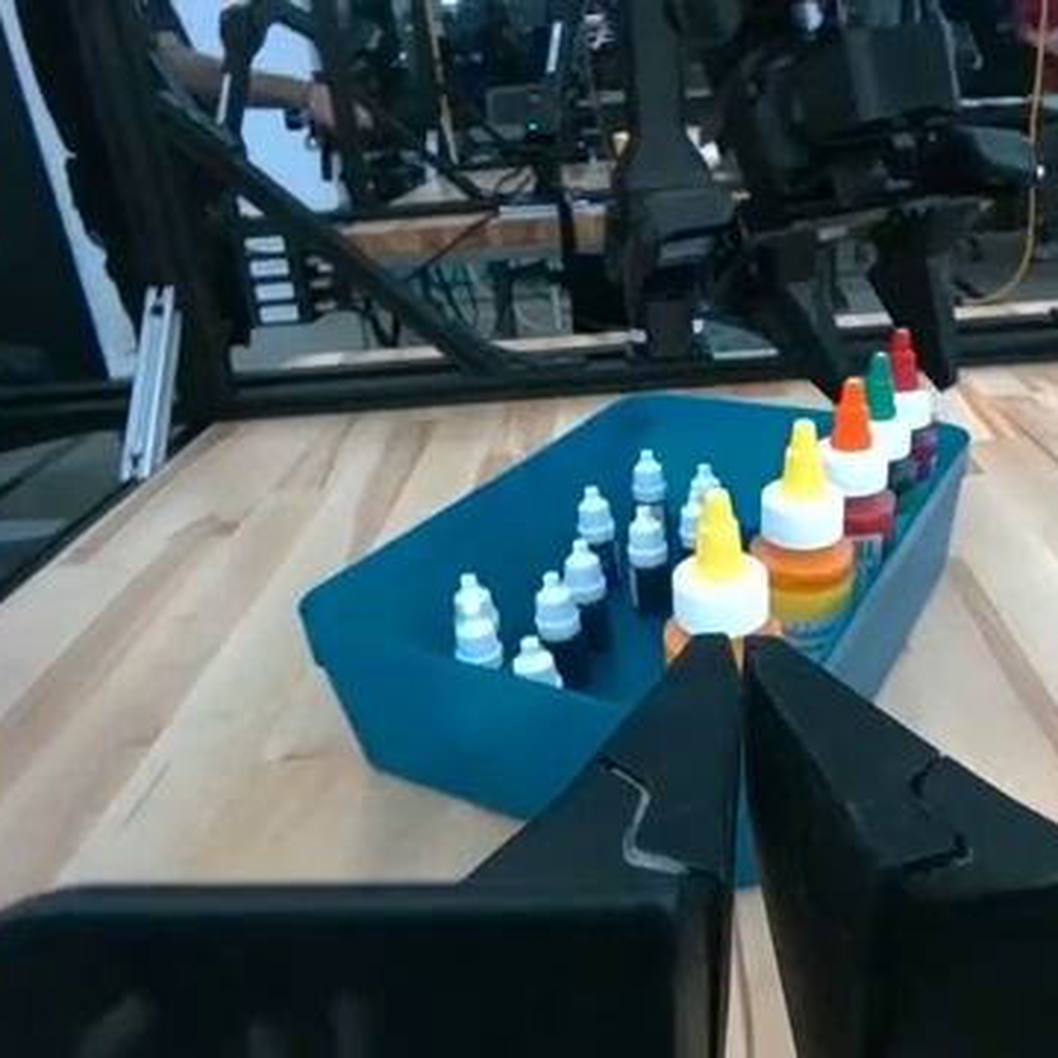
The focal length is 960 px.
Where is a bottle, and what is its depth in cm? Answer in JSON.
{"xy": [721, 583], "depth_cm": 25.8}
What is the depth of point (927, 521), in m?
0.372
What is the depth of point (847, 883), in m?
0.069
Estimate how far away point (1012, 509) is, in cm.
51.1
